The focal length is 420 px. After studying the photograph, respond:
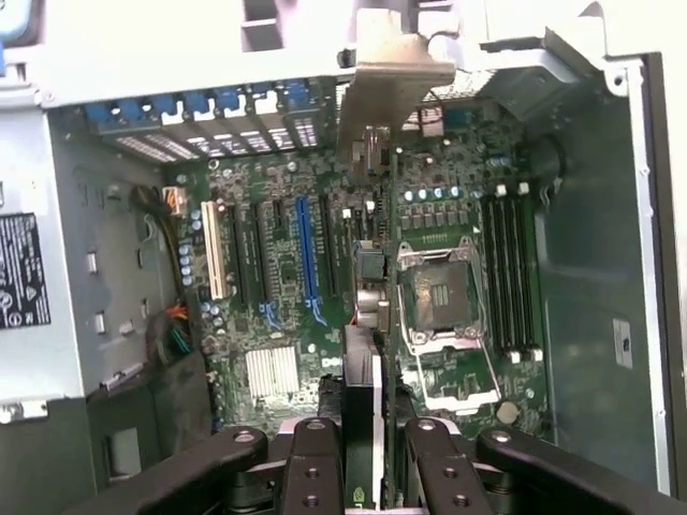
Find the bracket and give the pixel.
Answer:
(390, 85)

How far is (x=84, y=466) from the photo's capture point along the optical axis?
0.24 metres

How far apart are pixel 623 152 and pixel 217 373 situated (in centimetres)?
35.2

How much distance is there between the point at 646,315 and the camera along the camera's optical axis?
235 mm

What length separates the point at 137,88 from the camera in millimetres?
227

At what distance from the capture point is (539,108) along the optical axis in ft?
0.98

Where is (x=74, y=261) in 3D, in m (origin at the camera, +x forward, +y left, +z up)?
(0.244, 0.156, 0.001)

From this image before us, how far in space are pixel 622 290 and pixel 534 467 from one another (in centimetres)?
21.7

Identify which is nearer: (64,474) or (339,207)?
(64,474)

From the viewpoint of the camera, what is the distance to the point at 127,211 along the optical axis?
31.2 centimetres

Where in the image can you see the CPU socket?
[441,296]

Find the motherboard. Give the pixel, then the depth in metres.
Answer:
(278, 269), 0.380 metres

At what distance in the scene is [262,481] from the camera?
9.4cm

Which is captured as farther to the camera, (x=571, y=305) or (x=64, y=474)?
(x=571, y=305)

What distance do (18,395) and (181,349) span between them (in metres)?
0.12

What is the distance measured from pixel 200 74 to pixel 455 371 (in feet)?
1.02

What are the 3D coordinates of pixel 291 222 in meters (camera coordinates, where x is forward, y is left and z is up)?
(0.379, 0.046, 0.036)

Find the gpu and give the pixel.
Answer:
(365,311)

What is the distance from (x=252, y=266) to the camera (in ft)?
1.25

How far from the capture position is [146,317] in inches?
12.79

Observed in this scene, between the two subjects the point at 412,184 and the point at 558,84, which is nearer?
the point at 558,84
